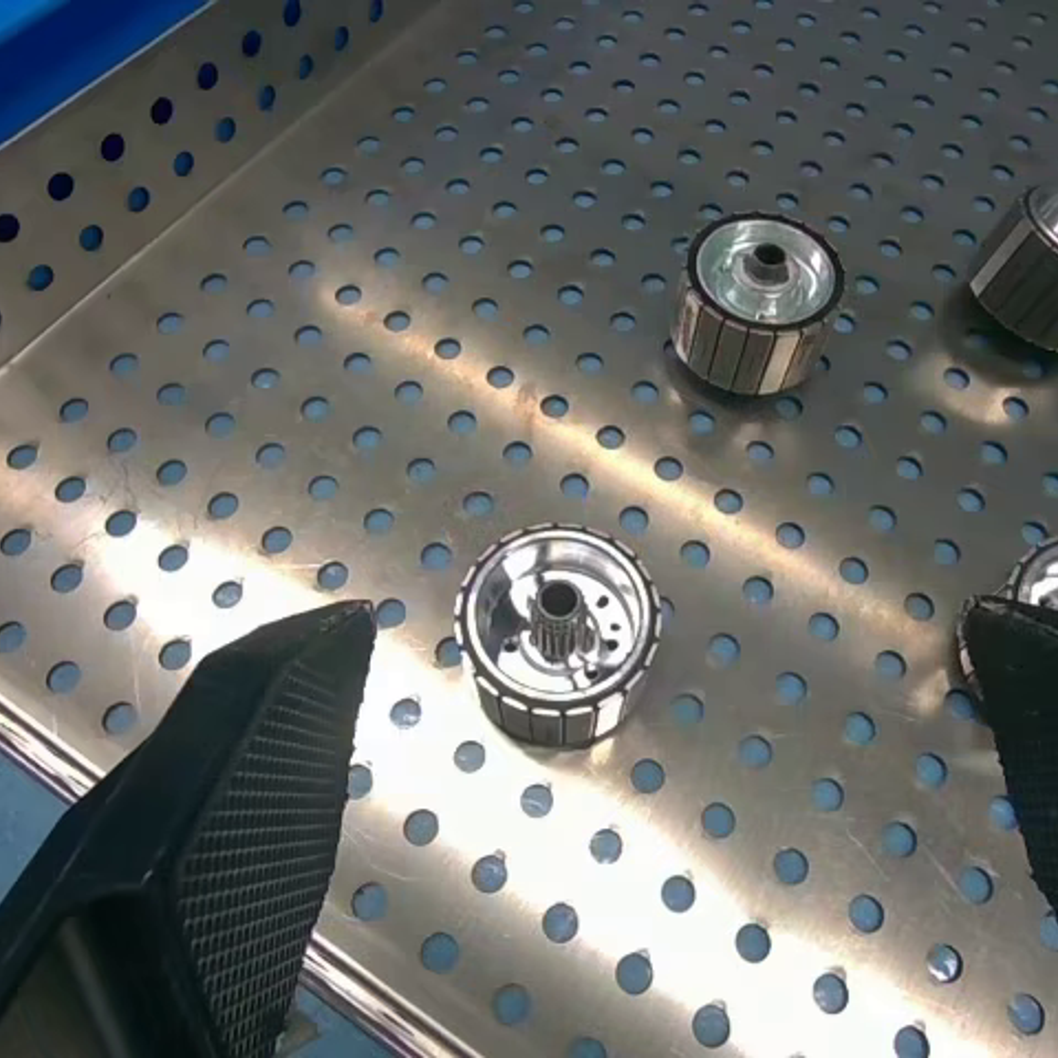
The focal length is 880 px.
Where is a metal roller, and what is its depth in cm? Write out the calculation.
Pixel: (761, 287)
Endpoints: (726, 388), (783, 219)
Size in pixels = √((783 - 726)² + (388 - 219)²) = 178 px
Real size ≈ 4.3 cm
Depth = focal length × real size / size in pixels = 880 × 4.3 / 178 = 21.3 cm
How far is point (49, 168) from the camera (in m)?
0.195
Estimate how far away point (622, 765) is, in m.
0.178
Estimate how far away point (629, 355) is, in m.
0.223
